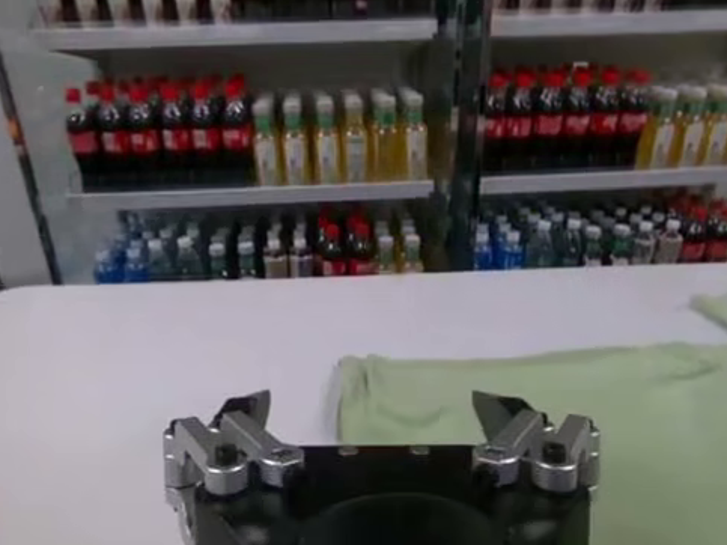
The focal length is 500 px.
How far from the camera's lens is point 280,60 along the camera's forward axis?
1389mm

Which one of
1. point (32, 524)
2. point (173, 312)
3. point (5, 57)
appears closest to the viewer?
point (32, 524)

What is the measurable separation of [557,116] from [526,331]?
0.955 meters

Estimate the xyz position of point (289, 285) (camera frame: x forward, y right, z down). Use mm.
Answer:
(536, -81, 14)

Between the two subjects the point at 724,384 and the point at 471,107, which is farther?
the point at 471,107

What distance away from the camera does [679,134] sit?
49.90 inches

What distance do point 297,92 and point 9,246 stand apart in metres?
1.368

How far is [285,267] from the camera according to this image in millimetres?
1278

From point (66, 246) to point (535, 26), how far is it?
1230 millimetres

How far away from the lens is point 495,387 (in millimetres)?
377

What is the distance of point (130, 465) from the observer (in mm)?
305

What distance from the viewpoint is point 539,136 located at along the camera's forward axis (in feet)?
4.097

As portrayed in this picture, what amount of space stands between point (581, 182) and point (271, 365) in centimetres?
109.3

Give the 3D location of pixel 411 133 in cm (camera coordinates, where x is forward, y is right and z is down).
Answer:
(121.0, 11.5, -33.5)

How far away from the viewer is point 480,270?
52.14 inches

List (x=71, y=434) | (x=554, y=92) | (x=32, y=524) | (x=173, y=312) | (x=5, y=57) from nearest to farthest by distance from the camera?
1. (x=32, y=524)
2. (x=71, y=434)
3. (x=173, y=312)
4. (x=5, y=57)
5. (x=554, y=92)

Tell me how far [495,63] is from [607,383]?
1.260 meters

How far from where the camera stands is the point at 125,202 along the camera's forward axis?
1171mm

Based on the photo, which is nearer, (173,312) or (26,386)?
(26,386)

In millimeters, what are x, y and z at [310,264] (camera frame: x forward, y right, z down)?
(1287, -138, -21)

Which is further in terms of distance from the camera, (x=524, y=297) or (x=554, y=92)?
(x=554, y=92)

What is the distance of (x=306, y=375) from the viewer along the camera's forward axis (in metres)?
0.390

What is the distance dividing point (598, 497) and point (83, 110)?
1.256 metres
